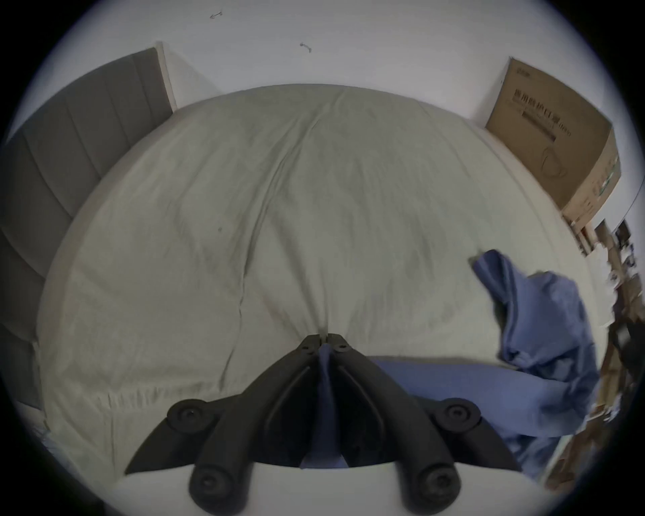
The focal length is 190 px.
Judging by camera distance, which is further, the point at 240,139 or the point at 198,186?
the point at 240,139

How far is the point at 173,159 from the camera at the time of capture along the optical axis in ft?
0.684

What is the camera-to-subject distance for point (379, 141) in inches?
9.85

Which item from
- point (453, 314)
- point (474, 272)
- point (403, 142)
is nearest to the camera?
point (453, 314)

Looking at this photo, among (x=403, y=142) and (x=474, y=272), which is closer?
(x=474, y=272)

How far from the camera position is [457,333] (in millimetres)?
116

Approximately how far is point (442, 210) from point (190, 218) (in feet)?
0.852

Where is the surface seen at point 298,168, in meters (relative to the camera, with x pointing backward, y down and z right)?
(-0.193, -0.099, -0.027)

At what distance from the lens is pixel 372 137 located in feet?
0.834

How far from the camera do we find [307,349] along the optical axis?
9.2 centimetres

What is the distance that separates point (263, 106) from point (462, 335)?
1.698 feet

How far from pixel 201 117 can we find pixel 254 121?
0.644ft

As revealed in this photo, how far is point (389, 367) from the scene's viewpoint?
10.5 cm

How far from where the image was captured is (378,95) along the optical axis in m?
0.492

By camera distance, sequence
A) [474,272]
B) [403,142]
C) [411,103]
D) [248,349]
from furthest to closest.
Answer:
[411,103] → [403,142] → [474,272] → [248,349]

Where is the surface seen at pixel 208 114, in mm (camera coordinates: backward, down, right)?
(-324, -354, -282)

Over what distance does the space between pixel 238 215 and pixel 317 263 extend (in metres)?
0.083

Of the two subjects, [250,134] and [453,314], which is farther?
[250,134]

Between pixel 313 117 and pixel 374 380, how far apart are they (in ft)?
1.260

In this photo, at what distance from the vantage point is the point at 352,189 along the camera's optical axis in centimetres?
18.1

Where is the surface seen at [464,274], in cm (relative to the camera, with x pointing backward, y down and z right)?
(-14.2, 1.5, 12.8)

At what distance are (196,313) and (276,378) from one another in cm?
8.2

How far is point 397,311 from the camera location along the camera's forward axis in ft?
0.404
